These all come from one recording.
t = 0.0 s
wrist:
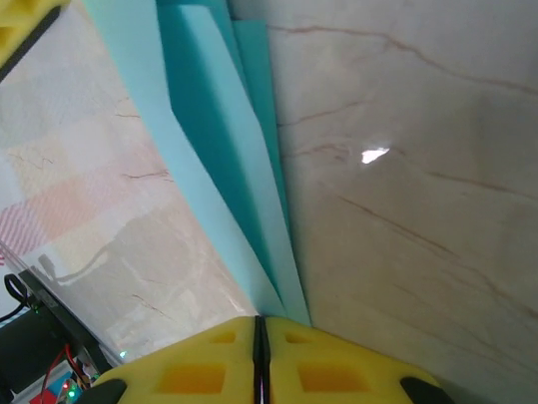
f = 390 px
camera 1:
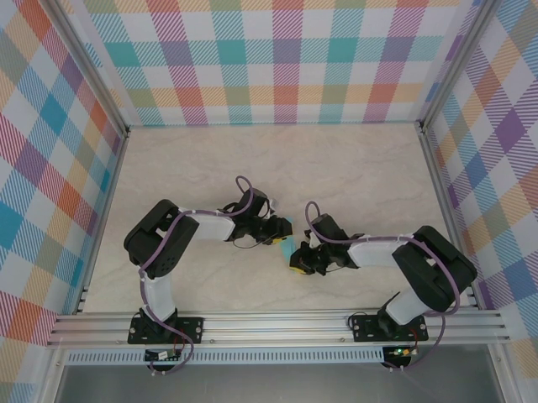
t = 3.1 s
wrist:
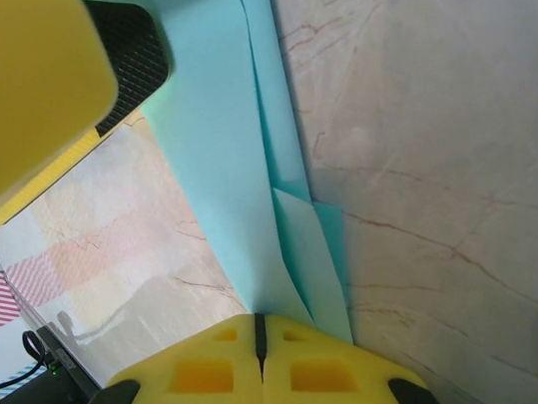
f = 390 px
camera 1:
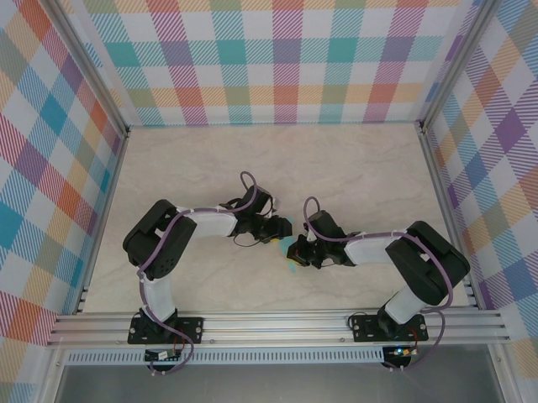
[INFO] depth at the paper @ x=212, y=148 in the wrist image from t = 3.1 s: 8.0cm.
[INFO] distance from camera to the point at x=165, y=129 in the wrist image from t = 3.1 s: 9.0cm.
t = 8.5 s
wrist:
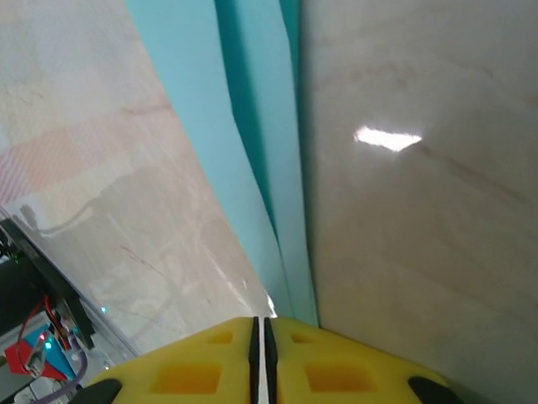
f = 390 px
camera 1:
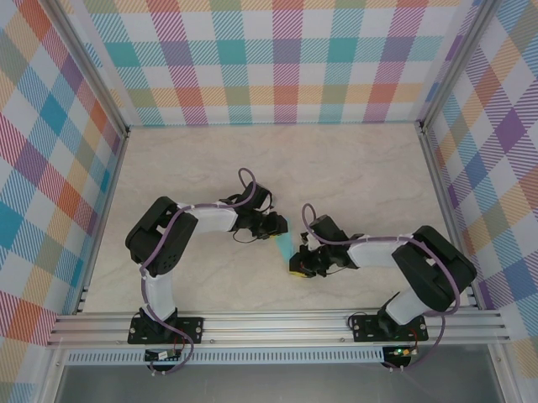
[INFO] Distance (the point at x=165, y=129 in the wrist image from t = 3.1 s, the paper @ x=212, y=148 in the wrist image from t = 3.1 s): 1.7cm.
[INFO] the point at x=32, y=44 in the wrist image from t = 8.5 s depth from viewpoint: 12.8cm.
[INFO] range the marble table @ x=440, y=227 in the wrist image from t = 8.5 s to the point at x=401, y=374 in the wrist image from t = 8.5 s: 2.7cm.
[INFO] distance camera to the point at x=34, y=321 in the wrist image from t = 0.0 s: 37.0cm.
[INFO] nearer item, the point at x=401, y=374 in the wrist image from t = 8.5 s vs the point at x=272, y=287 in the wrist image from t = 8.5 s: The point at x=401, y=374 in the wrist image from t = 8.5 s.
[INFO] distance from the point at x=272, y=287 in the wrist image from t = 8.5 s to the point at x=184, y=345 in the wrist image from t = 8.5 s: 2.2cm.
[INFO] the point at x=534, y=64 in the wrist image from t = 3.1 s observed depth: 4.0cm.
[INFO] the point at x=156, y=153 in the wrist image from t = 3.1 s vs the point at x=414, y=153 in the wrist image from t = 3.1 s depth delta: 4.9cm.
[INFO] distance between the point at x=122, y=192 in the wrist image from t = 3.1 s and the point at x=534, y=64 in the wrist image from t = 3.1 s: 11.7cm.
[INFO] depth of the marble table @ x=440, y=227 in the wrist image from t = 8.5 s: 5.3cm.
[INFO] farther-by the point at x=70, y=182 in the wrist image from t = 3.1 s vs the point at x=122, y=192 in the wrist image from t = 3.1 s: 3.5cm.
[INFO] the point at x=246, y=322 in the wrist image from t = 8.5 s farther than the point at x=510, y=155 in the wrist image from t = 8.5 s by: 4.3cm.
